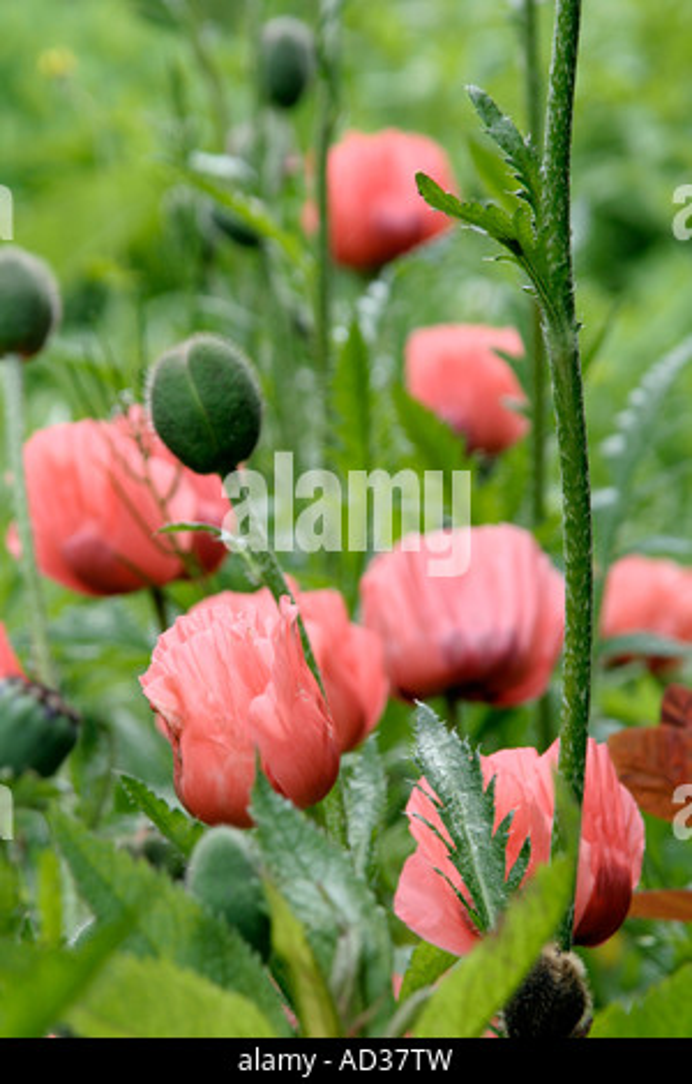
The estimated width of the poppy seed pod @ (206, 404) is 1.1 in.
Along the camera's viewing axis, the poppy seed pod @ (206, 404) is 21.4 in out.
The true width of the salmon poppy bloom @ (536, 824) is 2.2 in.
The green leaf @ (328, 907) and the poppy seed pod @ (206, 404) sit about 5.9 in from each other.
The green leaf @ (328, 907) lies at roughly 17.4 in from the camera.
The range from the camera to the salmon poppy bloom @ (536, 824) is 19.7 in.
